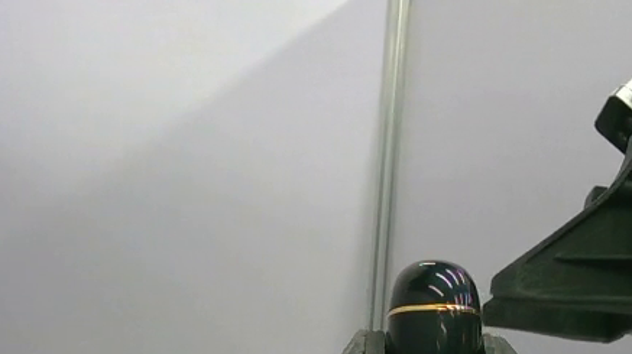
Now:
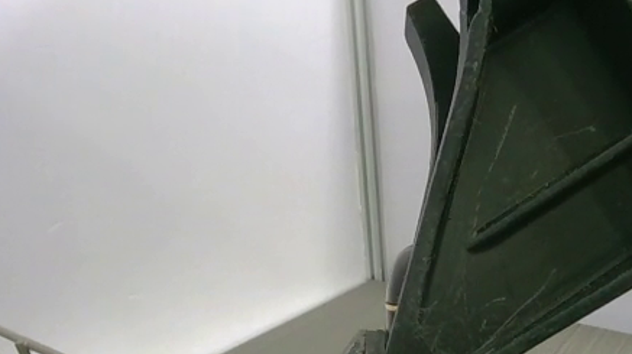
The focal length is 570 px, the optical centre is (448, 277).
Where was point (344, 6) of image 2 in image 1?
[374, 186]
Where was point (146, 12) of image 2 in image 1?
[210, 173]
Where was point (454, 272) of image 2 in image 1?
moved
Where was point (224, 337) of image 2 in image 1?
out of view
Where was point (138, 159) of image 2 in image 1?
[172, 292]
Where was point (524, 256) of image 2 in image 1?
moved
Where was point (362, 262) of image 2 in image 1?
out of view
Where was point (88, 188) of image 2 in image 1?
[123, 312]
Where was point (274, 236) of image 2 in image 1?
out of view
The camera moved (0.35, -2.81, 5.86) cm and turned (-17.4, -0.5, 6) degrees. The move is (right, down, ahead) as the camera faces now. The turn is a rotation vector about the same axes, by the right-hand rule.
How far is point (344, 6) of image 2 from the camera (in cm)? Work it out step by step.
Same point in image 1: (374, 186)
Lens distortion: small
Without the rotation = (374, 186) rotated by (17.4, 0.5, -6) degrees = (352, 3)
Shift in x = 352 − 344 = 8 px, too small to triangulate
Depth by eye ≈ 94.9 cm
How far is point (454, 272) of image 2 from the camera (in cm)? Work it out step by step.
Same point in image 1: it moved, so can't triangulate
Depth by eye ≈ 11.2 cm
